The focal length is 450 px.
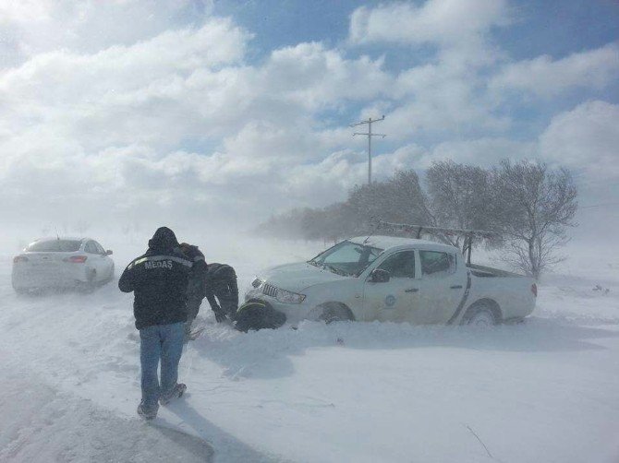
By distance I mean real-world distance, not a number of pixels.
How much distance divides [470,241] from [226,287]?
5490mm

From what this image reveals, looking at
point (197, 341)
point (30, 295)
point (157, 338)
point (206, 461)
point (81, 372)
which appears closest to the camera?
point (206, 461)

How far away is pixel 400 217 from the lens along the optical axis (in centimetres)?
2855

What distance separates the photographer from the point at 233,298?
24.4ft

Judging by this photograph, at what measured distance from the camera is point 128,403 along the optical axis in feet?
14.2

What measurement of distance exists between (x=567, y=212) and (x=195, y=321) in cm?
2248

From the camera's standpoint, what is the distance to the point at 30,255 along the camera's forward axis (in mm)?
10969

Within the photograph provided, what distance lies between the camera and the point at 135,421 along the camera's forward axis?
3965 millimetres

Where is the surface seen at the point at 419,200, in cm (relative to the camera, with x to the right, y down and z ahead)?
(675, -189, 2781)

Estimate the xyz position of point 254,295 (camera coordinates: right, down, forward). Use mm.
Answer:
(-894, 1044, 7395)

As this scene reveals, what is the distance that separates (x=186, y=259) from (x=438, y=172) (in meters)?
24.6

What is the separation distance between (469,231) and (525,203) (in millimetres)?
16480

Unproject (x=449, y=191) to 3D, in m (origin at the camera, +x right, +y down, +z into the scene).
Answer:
(8.13, -2.33, 26.41)

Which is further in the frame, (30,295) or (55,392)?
(30,295)

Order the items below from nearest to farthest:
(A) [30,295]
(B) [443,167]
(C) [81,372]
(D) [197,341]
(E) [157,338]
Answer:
(E) [157,338]
(C) [81,372]
(D) [197,341]
(A) [30,295]
(B) [443,167]

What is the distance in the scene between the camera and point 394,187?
96.8 feet

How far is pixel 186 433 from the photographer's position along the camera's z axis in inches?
149

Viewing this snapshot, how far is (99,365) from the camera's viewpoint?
5398 millimetres

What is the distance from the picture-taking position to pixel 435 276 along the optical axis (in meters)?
7.86

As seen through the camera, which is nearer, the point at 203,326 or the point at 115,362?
the point at 115,362

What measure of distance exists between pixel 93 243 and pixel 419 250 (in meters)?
9.48

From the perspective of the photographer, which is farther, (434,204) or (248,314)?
(434,204)

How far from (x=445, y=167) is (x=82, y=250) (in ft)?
69.0
